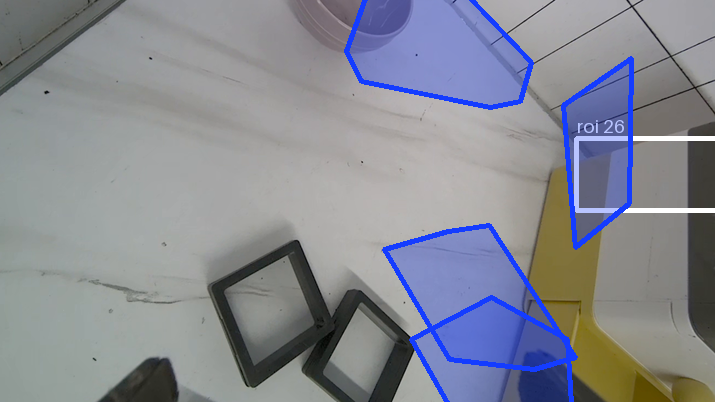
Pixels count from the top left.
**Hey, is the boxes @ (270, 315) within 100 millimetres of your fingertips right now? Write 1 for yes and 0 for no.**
0

